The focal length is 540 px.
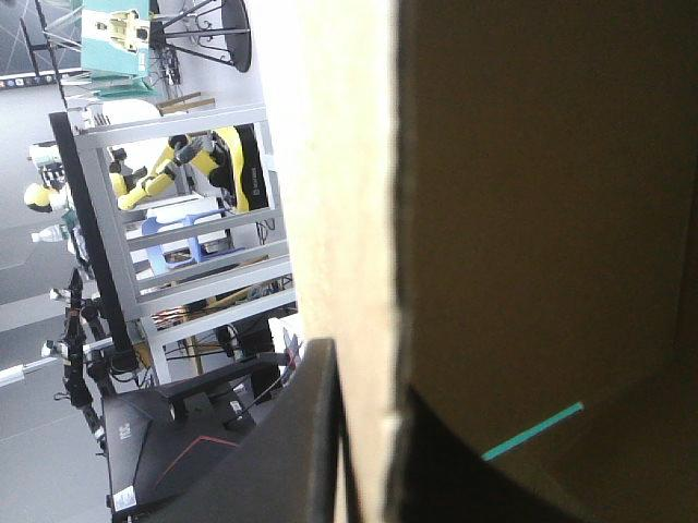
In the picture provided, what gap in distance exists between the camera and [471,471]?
0.07m

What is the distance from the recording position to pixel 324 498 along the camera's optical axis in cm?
6.3

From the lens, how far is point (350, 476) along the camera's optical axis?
92 millimetres

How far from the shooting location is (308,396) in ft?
0.29

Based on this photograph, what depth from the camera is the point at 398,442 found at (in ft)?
0.25

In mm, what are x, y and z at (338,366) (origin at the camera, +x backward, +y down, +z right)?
(-101, 25, -1)

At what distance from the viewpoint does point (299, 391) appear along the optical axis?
0.09 m

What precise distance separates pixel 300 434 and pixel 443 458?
0.068 feet

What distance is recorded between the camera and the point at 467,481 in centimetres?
6.6

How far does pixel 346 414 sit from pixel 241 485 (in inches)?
1.61

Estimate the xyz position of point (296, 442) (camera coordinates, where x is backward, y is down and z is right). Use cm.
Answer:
(-7.6, 2.9, -0.7)

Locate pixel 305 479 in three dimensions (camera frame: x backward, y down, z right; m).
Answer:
(-0.066, 0.030, -0.005)

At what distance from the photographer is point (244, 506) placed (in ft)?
0.20

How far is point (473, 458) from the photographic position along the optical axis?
0.07 metres
